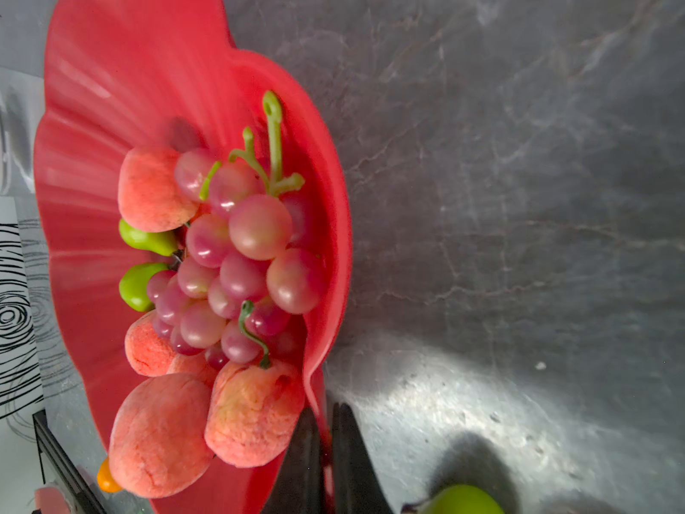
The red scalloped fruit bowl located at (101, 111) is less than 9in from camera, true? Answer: yes
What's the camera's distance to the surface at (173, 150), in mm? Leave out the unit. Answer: 142
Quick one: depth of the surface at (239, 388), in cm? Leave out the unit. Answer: 10.3
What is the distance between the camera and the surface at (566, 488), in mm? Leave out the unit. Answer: 100
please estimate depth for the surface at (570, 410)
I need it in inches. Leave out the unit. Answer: 3.8
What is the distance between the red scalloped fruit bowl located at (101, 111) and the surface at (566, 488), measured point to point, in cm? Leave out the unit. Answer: 26.0
